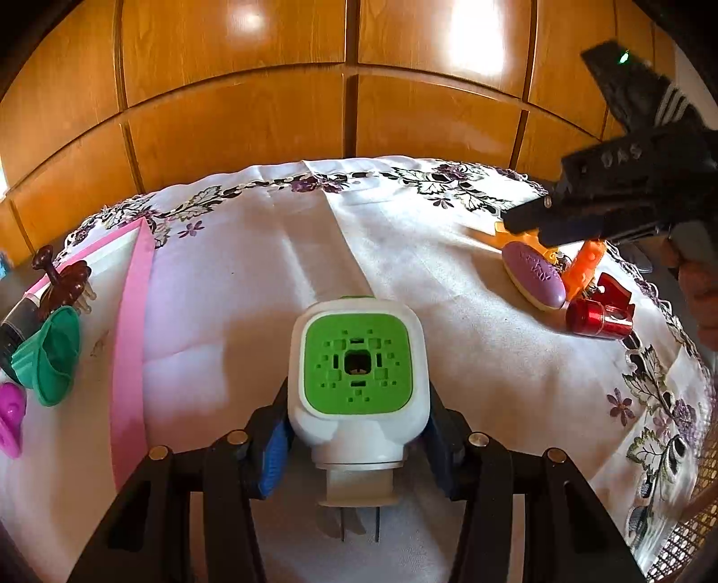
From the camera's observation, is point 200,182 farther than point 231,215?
Yes

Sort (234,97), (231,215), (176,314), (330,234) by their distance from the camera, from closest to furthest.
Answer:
1. (176,314)
2. (330,234)
3. (231,215)
4. (234,97)

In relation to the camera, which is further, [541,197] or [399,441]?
[541,197]

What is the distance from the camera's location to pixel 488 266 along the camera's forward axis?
0.677 feet

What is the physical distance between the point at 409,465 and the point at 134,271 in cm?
19.4

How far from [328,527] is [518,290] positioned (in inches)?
7.83

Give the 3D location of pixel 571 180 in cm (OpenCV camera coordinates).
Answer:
(9.3, -5.8, 8.2)

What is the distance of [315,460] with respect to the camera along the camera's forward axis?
3.24 inches

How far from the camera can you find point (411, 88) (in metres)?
0.352

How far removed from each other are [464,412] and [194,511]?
0.131m

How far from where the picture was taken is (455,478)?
6.3 cm

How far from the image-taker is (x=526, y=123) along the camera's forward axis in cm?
41.9

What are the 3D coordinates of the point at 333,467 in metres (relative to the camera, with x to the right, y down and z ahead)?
(-0.008, 0.049, 0.078)

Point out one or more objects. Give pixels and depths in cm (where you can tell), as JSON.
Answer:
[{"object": "pink-rimmed tray", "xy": [134, 287], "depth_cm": 13.2}, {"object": "red cylinder", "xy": [599, 316]}, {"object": "embroidered tablecloth", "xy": [251, 268], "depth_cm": 18.2}]

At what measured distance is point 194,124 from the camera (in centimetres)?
30.5

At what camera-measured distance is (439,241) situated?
0.224 metres

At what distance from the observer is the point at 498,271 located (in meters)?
0.202

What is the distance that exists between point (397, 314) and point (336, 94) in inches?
16.93
